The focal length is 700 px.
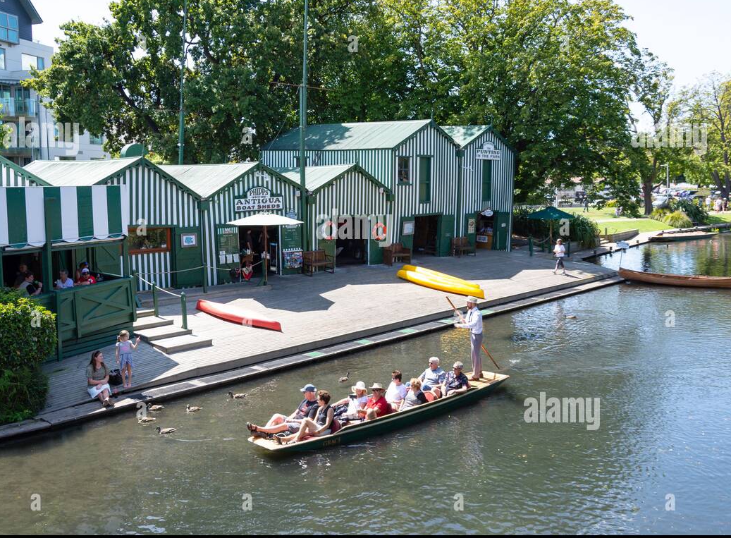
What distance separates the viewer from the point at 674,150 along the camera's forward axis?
60622mm

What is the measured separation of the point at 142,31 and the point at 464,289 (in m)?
26.1

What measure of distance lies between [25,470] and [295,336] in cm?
991

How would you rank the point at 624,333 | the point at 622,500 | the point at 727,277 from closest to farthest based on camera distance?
the point at 622,500
the point at 624,333
the point at 727,277

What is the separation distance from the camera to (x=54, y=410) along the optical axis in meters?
15.8

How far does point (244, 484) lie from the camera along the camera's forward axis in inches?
519

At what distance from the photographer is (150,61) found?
43040 millimetres

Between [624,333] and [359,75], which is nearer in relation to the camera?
[624,333]

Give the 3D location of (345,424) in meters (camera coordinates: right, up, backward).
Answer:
(-0.43, -3.41, -15.32)

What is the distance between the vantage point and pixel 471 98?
46089mm

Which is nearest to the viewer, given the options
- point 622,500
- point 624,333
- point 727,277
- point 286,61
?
point 622,500

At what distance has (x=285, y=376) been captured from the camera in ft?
63.9

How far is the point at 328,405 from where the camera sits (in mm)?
15212

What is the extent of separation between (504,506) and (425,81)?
4012 cm

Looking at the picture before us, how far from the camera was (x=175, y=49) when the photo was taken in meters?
40.9

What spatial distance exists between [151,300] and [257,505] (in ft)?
45.0

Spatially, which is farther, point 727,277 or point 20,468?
point 727,277

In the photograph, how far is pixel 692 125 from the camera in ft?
244

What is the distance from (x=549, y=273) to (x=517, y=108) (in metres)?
13.3

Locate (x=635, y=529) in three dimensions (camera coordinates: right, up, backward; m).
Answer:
(4.61, -4.45, -12.05)

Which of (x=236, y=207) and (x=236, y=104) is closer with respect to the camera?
(x=236, y=207)

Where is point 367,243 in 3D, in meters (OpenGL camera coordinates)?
(0.10, 1.28, -35.09)

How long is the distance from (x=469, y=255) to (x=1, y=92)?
42.9m
